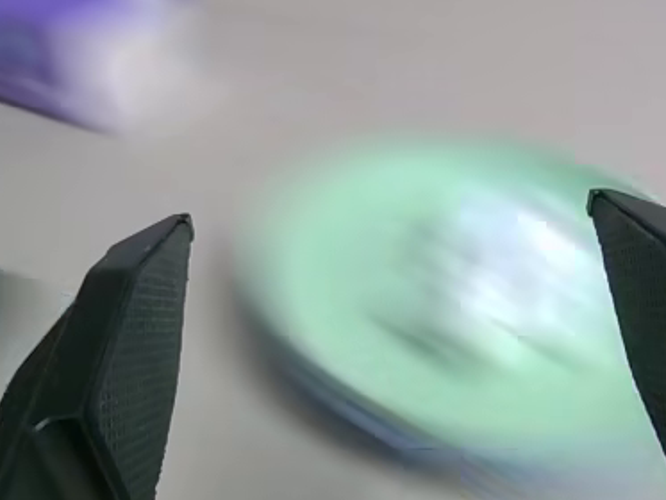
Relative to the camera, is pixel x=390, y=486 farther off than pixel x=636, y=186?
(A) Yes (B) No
B

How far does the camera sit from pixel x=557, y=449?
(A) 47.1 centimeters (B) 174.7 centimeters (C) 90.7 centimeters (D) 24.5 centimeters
D

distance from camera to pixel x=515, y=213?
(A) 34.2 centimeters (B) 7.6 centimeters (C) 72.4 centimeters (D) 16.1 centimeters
A

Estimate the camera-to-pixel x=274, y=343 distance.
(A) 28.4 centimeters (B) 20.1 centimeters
A

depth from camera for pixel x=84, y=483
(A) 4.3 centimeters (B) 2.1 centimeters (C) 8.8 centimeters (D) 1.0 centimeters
C

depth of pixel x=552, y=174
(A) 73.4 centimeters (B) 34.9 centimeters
B

